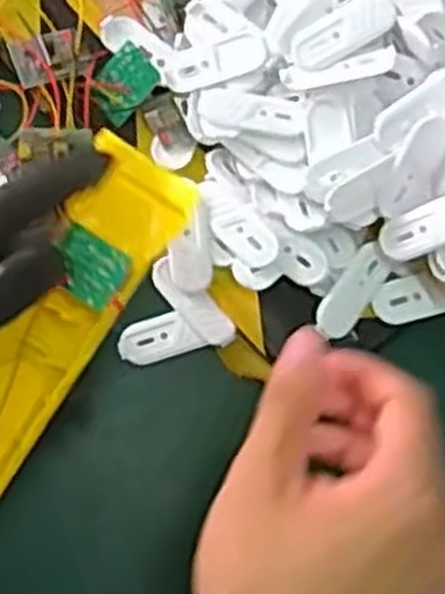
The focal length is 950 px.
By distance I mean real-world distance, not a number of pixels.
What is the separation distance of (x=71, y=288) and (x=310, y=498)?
123mm

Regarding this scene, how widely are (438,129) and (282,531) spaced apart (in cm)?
18.7

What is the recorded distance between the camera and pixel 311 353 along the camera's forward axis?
364mm

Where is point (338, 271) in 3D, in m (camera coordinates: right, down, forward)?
(0.052, -0.012, 0.440)

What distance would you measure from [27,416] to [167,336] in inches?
3.35

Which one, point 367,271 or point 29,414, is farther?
point 367,271

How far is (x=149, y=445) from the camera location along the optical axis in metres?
0.442

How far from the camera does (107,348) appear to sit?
17.60 inches

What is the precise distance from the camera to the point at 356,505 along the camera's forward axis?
0.325 meters

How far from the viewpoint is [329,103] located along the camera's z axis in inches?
16.91

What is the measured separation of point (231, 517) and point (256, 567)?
19mm

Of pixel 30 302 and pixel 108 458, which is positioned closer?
pixel 30 302

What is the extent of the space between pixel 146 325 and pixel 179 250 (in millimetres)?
38

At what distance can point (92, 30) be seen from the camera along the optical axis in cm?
46.1

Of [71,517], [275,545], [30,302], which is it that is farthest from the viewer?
[71,517]

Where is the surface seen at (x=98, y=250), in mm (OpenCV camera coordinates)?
(-50, -18, 378)

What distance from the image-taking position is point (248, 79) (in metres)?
0.435

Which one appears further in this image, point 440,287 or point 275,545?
point 440,287

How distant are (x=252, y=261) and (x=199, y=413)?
0.074 m

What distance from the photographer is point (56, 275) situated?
0.373 meters

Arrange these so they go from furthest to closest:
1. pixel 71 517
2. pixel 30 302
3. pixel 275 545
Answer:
pixel 71 517, pixel 30 302, pixel 275 545

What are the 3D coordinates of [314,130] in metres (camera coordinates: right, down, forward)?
(0.041, -0.075, 0.429)

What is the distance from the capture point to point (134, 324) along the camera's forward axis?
1.462 ft
